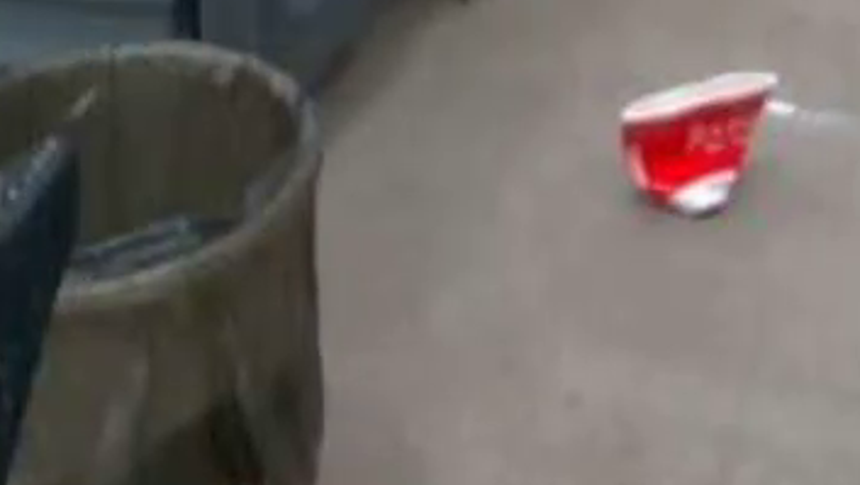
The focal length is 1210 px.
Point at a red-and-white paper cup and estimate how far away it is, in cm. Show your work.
Location: (693, 130)
Opposite edges: (630, 105), (748, 152)
Size in the image = √((748 - 630)² + (152 - 105)²) = 127 px
True size ≈ 12.1 cm
Depth = focal length · true size / size in the image = 1210 · 12.1 / 127 = 115.3 cm
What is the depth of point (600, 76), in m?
1.300
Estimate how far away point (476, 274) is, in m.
1.044
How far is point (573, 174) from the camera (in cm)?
115.5
